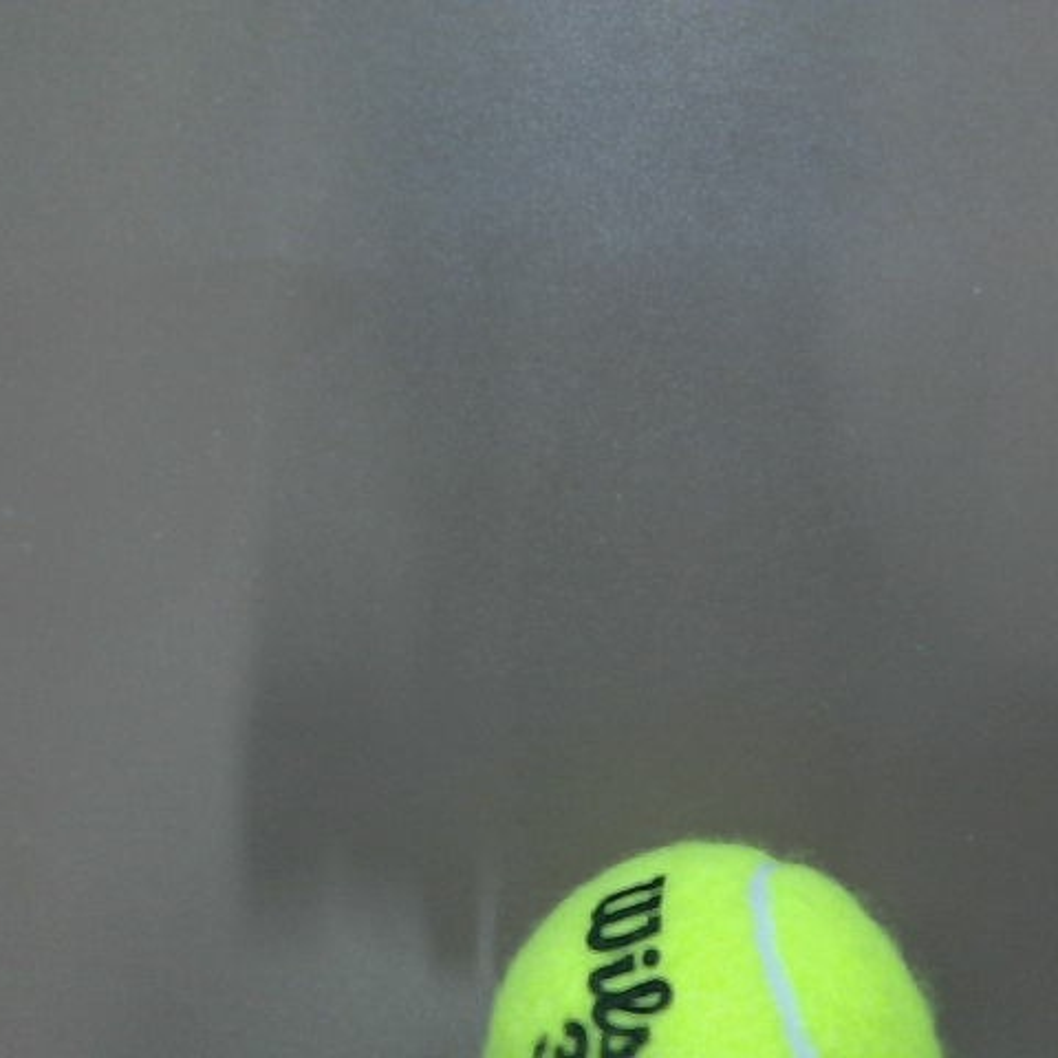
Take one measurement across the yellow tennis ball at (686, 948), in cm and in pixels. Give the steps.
True size ≈ 5.7 cm
Edges: (521, 948), (898, 948)
Size in pixels = 898 - 521 = 377 px
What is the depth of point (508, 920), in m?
0.189
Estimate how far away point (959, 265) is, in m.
0.204
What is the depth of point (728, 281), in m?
0.200
